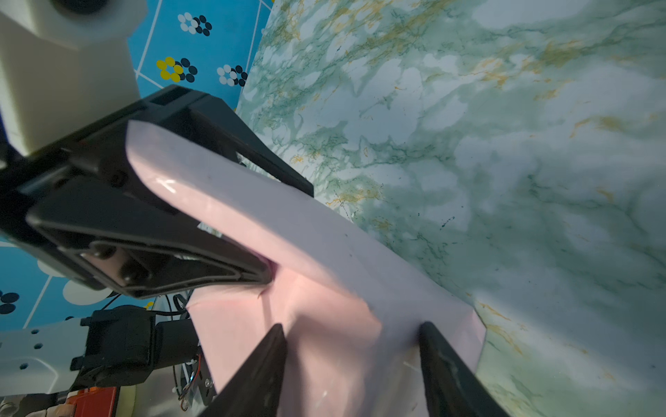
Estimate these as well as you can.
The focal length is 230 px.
Measured point to point, the surface at (615,370) and the surface at (350,164) are 0.241 m apart.
The image puts the surface at (370,63) at a depth of 0.288 m.
The surface at (138,395) lies at a distance from the surface at (192,372) of about 0.305 m.
The depth of the surface at (350,164) is 0.273 m.
The distance from the surface at (549,257) to the surface at (370,63) is 0.262 m.
